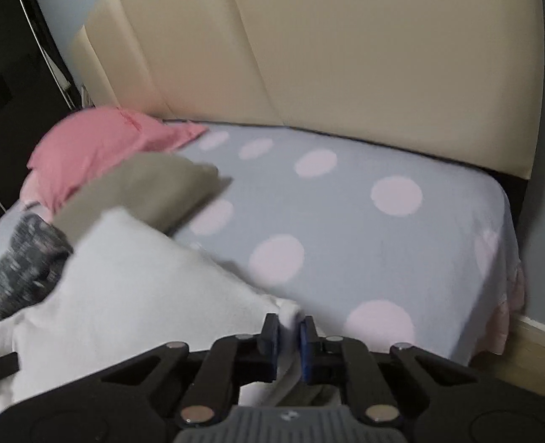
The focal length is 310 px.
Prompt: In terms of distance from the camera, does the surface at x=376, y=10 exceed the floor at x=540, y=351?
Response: nope

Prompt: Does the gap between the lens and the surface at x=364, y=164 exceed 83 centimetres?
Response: nope

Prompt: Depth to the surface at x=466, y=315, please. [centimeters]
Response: 26.5

